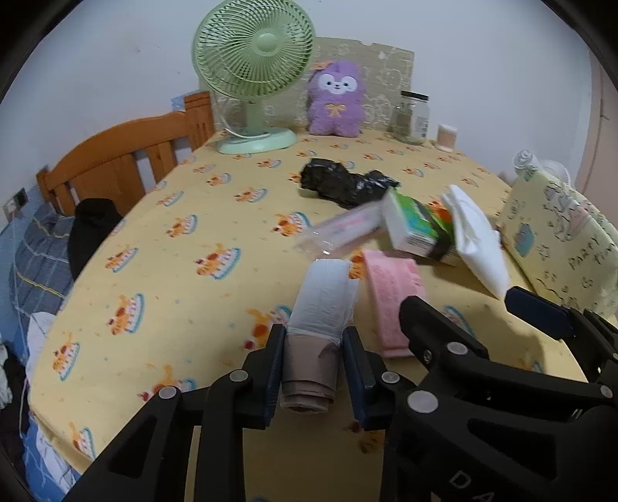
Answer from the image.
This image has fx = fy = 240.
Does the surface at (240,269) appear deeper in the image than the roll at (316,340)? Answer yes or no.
Yes
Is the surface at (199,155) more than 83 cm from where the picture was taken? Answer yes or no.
No
